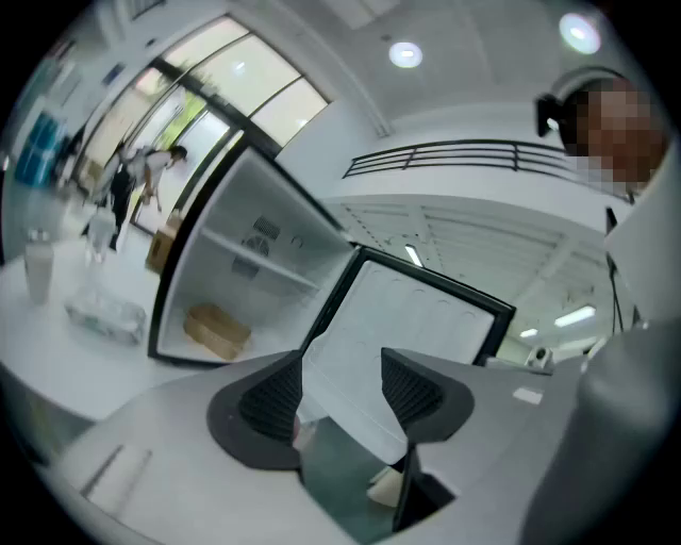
Q: Work out how much farther the surface at <363, 138> lies from the camera than the surface at <447, 137> does. Report lengths in centimeters.
A: About 121 centimeters further away.
Q: Is the surface at <485, 233> nearer the camera than the surface at <280, 233>, or is it the reverse?
A: The surface at <280, 233>, it seems.
Q: Which one is farther, camera-wise: the surface at <442, 245> or the surface at <218, 249>?
A: The surface at <442, 245> is the farther one.
Q: Give me the direct distance from the surface at <442, 245> to the surface at <485, 233>. Report lengths in centimeters.
A: The distance is about 91 centimeters.
Q: Along the viewing direction, how far away is the surface at <387, 228>? Report lengths in centimeters.
A: The surface at <387, 228> sits about 317 centimeters away.
